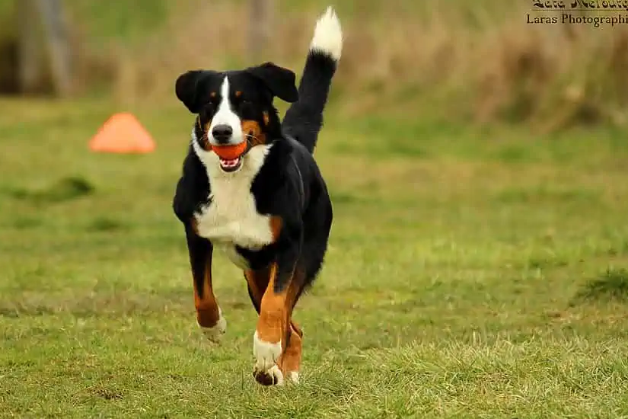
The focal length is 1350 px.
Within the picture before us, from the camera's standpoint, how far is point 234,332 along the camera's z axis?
7.47 metres

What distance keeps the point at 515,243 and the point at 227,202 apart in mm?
4952

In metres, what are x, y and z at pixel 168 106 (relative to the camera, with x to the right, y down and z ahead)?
(-2.31, -1.64, 21.43)

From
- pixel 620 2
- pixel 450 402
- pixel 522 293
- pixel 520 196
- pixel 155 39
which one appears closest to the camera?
pixel 450 402

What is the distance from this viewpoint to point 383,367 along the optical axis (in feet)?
20.0

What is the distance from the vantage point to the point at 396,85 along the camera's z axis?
19413mm

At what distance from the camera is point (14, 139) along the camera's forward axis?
18.0 m

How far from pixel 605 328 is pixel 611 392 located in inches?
74.9

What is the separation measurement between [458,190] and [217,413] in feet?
27.4

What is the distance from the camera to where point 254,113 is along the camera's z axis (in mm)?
5896

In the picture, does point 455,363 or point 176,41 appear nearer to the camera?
point 455,363

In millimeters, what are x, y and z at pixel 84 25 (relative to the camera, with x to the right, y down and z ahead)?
(-4218, -3373, 24741)

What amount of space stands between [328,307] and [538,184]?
5747 mm

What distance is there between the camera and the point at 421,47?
63.3 ft

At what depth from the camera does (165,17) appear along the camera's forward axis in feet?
86.7

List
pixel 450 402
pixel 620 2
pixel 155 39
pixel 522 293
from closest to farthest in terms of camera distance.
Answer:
pixel 450 402 < pixel 522 293 < pixel 620 2 < pixel 155 39

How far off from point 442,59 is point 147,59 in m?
6.17

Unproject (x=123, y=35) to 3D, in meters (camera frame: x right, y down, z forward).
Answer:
(-3.70, -3.38, 26.21)

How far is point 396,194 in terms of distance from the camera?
13239 millimetres

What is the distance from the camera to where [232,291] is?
29.1ft

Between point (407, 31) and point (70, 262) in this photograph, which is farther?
point (407, 31)

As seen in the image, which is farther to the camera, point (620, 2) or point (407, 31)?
point (407, 31)

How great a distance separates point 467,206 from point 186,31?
10811 millimetres
